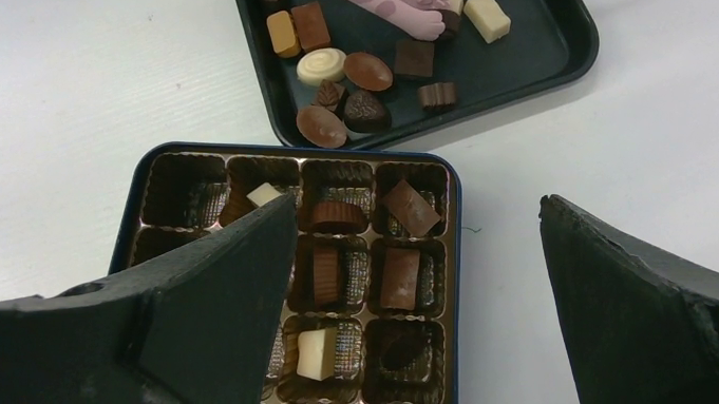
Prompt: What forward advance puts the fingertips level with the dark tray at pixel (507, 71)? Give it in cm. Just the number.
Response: 18.0

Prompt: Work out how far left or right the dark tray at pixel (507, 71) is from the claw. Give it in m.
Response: right: 0.065

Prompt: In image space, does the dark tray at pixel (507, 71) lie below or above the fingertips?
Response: above

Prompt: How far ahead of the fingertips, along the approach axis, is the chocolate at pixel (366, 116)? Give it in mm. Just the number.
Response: 130

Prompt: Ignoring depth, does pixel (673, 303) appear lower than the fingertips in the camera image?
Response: yes

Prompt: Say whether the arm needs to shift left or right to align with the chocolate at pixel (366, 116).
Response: left

